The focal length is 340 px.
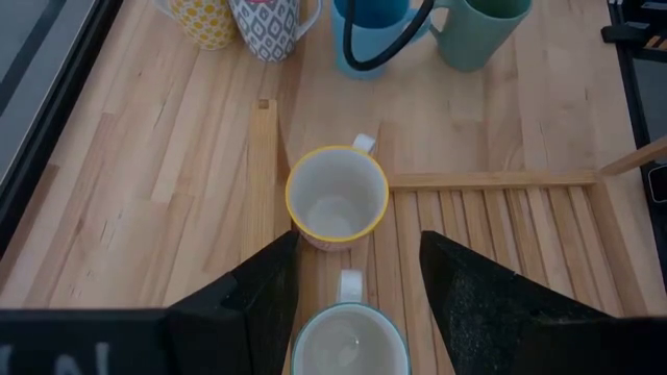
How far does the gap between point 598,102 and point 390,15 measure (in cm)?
31.9

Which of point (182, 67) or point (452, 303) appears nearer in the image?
point (452, 303)

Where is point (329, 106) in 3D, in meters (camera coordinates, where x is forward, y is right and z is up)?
(0.439, -0.008, 0.110)

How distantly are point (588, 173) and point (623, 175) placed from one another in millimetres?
61

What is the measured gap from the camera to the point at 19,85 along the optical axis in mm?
419

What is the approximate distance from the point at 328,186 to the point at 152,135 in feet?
0.78

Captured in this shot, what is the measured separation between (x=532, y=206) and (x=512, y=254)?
0.07 metres

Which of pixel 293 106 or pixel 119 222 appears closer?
pixel 119 222

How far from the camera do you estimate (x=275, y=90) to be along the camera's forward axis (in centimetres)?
44.4

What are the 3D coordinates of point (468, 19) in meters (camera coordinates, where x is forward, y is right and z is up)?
(0.379, 0.150, 0.195)

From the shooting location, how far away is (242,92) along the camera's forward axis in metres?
0.44

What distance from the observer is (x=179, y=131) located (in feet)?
1.36

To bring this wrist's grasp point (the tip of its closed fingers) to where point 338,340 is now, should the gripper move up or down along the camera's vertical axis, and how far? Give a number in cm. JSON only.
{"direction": "down", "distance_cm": 9.2}

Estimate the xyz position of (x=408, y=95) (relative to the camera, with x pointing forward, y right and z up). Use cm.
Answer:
(45.2, 9.7, 12.8)

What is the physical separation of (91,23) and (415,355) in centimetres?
59.2

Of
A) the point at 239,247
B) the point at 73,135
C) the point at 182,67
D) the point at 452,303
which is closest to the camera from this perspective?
the point at 452,303

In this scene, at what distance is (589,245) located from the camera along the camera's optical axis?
1.274 ft

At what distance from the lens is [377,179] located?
0.29 metres

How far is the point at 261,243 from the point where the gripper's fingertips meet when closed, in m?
0.12

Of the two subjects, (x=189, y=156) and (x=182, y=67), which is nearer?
(x=189, y=156)

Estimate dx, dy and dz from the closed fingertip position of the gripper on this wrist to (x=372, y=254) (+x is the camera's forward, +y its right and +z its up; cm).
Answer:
(26.7, 3.1, -5.2)

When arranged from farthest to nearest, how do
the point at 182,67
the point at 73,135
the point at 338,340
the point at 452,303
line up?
the point at 182,67, the point at 73,135, the point at 338,340, the point at 452,303

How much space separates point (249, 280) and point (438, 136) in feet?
1.31

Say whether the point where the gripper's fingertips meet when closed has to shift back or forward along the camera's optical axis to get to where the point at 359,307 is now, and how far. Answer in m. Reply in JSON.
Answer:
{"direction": "forward", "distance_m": 0.145}

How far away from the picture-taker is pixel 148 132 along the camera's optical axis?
0.41 m

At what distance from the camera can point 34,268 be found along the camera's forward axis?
0.35 m

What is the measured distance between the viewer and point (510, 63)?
0.48 m
